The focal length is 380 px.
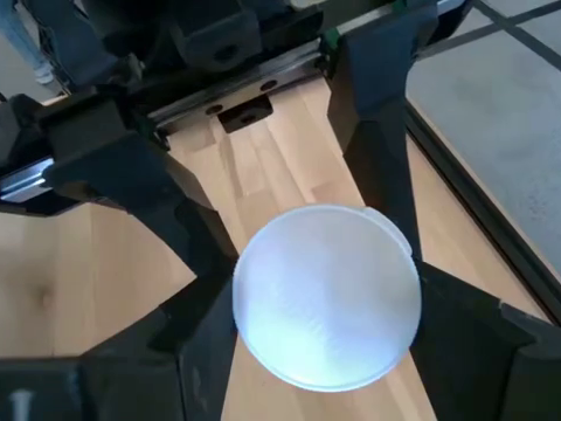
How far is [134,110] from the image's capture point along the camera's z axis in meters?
0.114

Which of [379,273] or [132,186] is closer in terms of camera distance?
[379,273]

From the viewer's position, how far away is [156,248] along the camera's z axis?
45.9 cm

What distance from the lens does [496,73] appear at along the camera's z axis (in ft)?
5.461

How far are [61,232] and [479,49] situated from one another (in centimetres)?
194.1

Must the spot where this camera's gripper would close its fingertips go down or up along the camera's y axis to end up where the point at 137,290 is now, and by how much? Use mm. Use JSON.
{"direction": "down", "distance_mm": 73}

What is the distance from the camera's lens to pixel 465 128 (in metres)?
1.514

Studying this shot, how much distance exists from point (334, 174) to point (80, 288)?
334mm

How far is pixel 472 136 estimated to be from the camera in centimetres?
148.5

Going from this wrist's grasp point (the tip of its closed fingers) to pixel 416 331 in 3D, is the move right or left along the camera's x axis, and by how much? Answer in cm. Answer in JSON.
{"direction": "right", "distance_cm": 2.0}

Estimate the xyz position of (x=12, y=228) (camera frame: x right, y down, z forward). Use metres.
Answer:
(-0.367, 0.025, 0.518)

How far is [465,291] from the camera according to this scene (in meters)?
0.079

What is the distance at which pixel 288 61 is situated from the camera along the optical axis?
126mm

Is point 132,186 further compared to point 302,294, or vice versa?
point 132,186

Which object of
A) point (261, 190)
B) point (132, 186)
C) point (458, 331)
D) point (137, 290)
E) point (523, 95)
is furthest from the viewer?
point (523, 95)

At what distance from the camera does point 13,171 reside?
111 mm

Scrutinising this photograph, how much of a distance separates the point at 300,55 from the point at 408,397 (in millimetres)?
312

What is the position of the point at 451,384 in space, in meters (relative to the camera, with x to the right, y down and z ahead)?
(0.034, 0.035, 0.075)

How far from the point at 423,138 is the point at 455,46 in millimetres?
1665

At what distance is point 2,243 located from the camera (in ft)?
1.654

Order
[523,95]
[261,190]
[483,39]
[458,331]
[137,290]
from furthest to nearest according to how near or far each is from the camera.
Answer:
[483,39], [523,95], [261,190], [137,290], [458,331]

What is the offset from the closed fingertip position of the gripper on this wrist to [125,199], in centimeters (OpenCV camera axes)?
(-5.6, -2.1, 0.1)

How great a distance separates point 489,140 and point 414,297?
5.260 feet

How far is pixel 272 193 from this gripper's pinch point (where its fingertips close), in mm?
369

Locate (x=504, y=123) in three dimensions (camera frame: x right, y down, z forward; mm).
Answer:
(894, -348, 1492)

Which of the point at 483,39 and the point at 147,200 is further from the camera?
the point at 483,39

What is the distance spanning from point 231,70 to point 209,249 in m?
0.058
